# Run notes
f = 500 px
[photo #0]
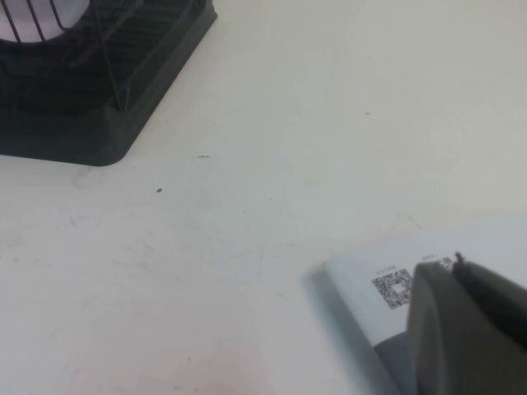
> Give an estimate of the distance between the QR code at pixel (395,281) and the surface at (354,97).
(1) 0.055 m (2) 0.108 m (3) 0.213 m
(3)
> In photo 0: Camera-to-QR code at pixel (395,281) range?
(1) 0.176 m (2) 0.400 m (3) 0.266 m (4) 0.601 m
(3)
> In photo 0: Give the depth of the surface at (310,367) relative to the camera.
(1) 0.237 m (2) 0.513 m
(1)
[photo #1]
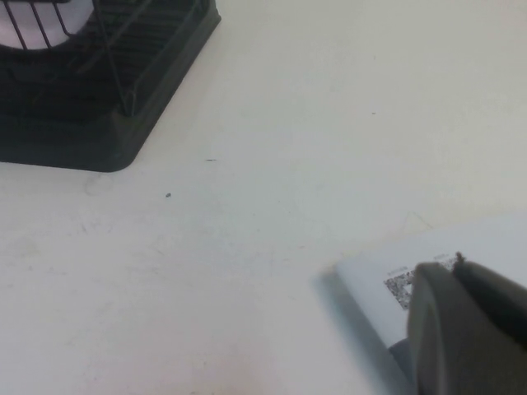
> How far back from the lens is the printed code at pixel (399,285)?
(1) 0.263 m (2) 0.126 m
(1)
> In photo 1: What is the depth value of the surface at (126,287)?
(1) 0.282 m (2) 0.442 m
(1)
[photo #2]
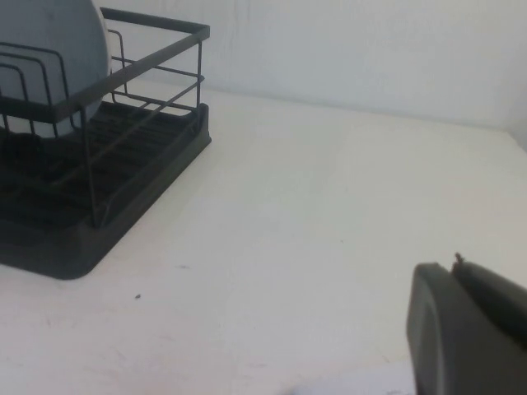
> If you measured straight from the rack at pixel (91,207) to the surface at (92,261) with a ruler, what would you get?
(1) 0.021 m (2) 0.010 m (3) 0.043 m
(3)
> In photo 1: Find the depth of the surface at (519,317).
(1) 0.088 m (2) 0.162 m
(1)
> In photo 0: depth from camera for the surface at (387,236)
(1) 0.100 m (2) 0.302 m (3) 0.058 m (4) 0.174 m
(2)
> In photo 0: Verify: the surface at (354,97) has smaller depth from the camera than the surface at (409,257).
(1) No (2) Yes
(1)
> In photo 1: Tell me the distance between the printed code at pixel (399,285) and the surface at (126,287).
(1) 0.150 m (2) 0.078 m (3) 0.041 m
(1)
